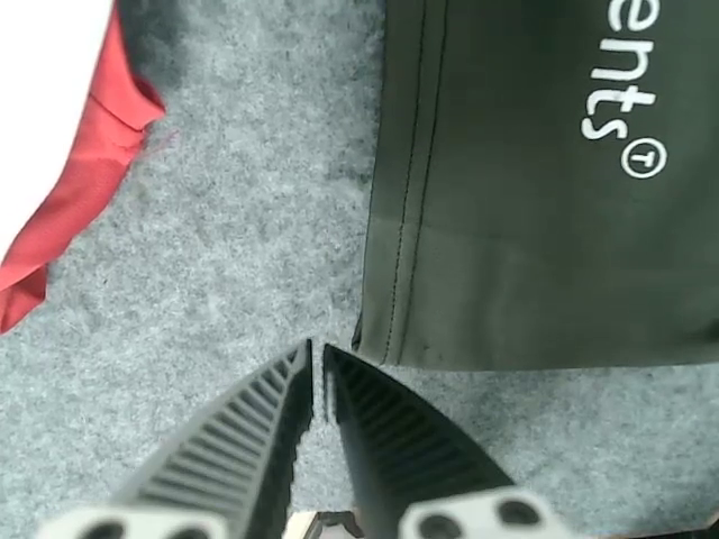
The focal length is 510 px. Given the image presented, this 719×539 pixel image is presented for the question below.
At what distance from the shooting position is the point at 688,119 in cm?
15.2

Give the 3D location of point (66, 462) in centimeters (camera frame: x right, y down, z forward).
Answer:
(-10.5, 7.2, 19.0)

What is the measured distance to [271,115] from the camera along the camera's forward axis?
0.484ft

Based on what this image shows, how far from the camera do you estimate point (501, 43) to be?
139 mm

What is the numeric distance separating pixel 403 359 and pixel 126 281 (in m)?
0.099

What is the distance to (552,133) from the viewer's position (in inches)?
6.04

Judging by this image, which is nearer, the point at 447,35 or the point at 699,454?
the point at 447,35

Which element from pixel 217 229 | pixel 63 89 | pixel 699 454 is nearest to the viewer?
pixel 63 89

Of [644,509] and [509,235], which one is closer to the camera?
[509,235]

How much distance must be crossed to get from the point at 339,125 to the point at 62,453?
15.5 cm

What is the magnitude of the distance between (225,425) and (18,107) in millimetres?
85

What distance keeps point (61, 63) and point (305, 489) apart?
170mm

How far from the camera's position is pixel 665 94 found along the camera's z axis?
0.486ft

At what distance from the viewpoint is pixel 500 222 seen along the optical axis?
168 mm

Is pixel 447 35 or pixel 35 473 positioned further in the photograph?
pixel 35 473

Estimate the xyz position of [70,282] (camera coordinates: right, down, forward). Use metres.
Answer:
(-0.088, 0.004, 0.161)

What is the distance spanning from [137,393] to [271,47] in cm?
12.4

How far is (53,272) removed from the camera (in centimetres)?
15.9

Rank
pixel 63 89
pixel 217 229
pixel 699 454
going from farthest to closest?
pixel 699 454 → pixel 217 229 → pixel 63 89

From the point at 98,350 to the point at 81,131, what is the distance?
75 mm

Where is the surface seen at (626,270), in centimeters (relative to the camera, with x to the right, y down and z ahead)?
(9.7, 0.1, 18.0)

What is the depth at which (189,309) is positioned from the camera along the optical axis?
6.67 inches

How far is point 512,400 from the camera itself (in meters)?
0.218
